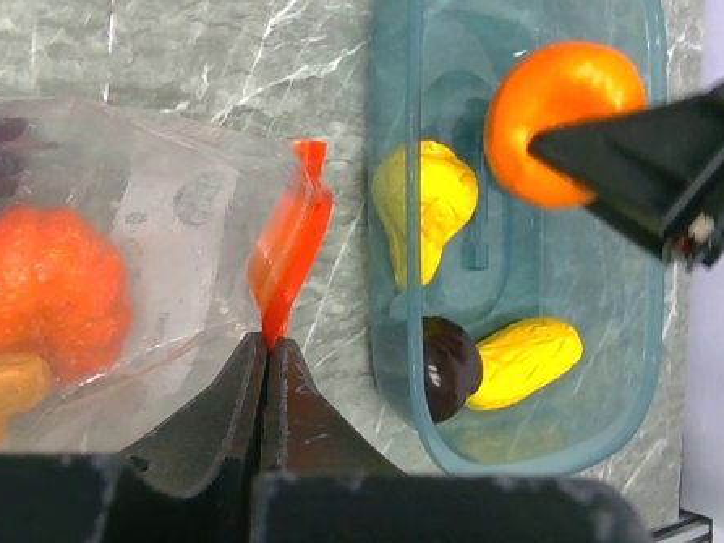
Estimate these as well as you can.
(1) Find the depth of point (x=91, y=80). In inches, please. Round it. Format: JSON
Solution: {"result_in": 12}
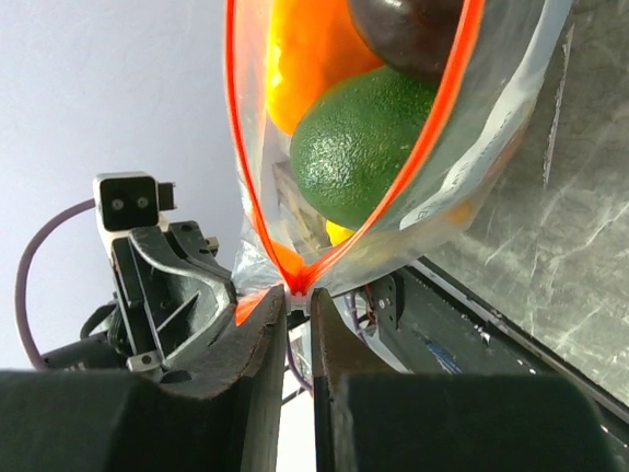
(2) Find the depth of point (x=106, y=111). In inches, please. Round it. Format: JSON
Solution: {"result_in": 24}
